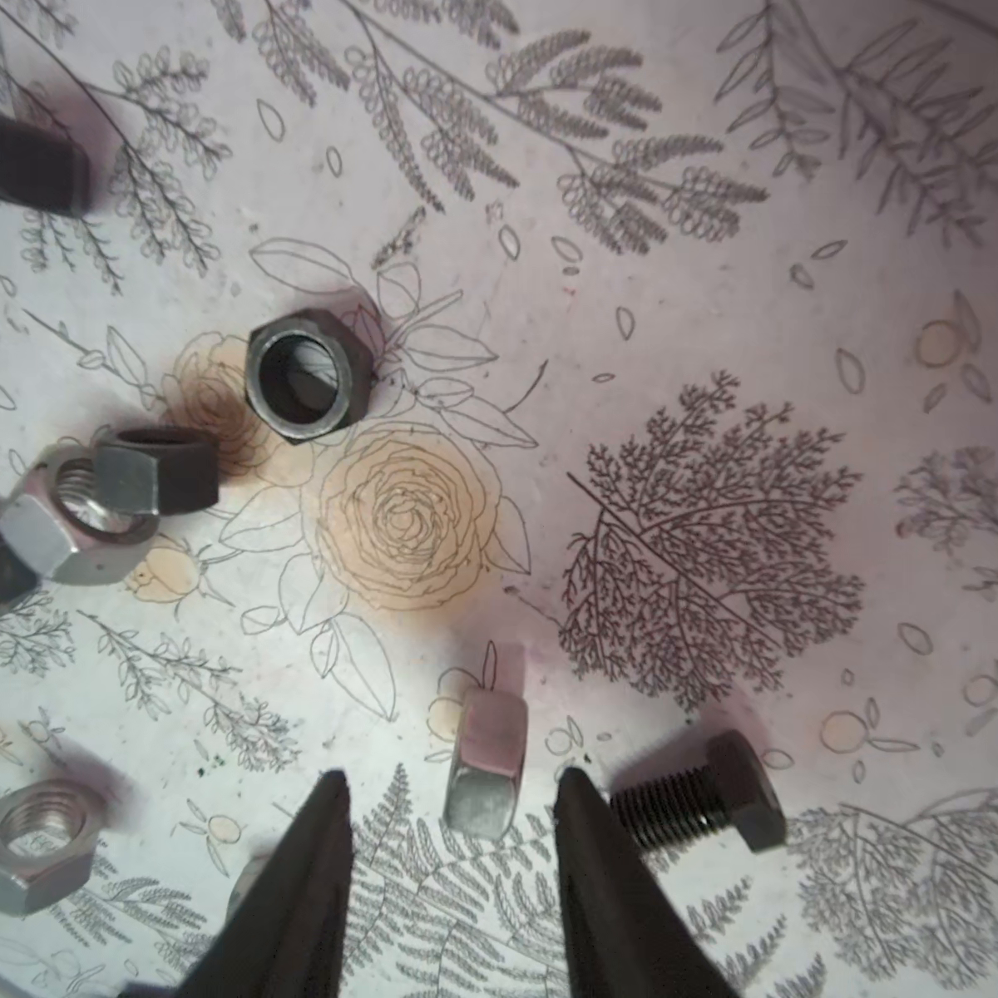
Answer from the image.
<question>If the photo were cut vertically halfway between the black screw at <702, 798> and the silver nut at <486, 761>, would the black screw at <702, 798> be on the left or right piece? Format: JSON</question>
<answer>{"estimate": "right"}</answer>
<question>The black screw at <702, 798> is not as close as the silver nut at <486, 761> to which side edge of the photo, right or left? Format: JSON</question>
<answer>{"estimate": "left"}</answer>
